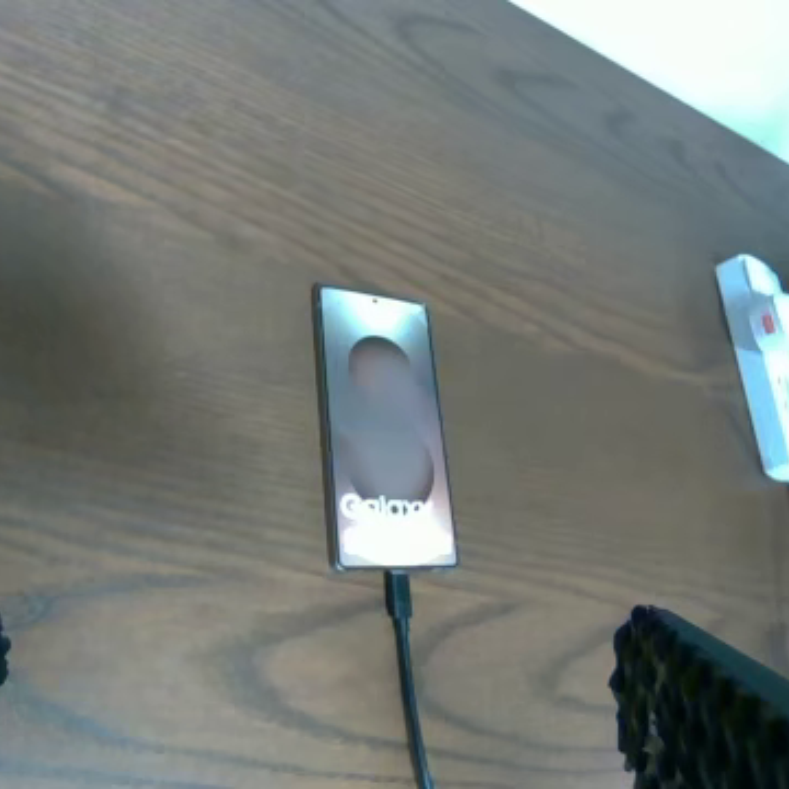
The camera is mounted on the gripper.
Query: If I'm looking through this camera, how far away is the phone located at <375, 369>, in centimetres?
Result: It's 41.1 cm away.
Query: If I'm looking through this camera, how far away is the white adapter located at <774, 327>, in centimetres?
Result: It's 58.7 cm away.
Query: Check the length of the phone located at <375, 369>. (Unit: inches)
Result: It comes to about 6.3 in.
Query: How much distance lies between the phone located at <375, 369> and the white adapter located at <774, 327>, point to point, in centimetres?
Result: Looks like 39.2 cm.
